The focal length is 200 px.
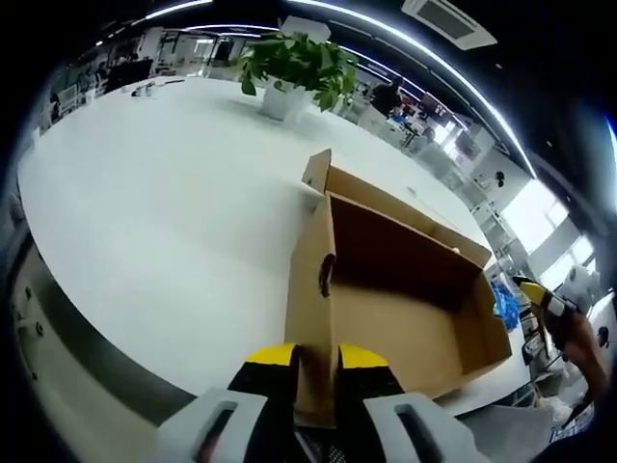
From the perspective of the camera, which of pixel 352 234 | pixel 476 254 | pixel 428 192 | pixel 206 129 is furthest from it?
pixel 428 192

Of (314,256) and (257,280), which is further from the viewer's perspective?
(257,280)

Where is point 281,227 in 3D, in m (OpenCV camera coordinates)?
(-0.044, -0.030, 0.249)

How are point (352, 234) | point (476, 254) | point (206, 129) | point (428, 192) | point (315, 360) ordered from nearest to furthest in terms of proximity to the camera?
point (315, 360), point (352, 234), point (476, 254), point (206, 129), point (428, 192)

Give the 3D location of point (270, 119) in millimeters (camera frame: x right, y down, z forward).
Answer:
(-138, -387, 492)

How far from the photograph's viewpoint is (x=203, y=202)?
220 millimetres

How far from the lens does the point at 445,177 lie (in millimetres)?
2718

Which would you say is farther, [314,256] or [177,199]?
[177,199]

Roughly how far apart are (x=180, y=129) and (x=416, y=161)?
275.6 centimetres

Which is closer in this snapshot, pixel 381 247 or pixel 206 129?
pixel 381 247

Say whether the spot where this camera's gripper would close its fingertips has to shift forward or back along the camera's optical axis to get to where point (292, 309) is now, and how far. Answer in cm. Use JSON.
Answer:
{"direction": "forward", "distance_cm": 4.0}

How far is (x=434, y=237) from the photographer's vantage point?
1.144 ft

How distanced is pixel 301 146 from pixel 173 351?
46.3cm

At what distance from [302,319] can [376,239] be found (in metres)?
0.108

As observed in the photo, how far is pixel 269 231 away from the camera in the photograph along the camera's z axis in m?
0.237

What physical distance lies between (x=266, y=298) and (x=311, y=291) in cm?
7.1

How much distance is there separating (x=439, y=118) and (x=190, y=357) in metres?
3.587

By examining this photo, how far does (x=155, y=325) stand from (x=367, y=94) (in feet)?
10.173

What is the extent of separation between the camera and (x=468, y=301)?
0.818 feet

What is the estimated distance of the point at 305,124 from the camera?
0.568 meters

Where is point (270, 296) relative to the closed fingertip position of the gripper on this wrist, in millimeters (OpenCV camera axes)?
(-42, -7, 63)

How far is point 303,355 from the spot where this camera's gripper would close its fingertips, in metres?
0.018

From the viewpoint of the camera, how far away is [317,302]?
117 mm

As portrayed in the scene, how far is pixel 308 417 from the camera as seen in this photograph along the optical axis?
0.081 m

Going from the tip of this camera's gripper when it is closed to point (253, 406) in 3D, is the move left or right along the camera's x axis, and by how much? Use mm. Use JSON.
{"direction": "left", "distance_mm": 19}

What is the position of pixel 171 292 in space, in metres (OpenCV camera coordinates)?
(-0.131, 0.037, 0.144)

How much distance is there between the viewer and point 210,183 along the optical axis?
0.798ft
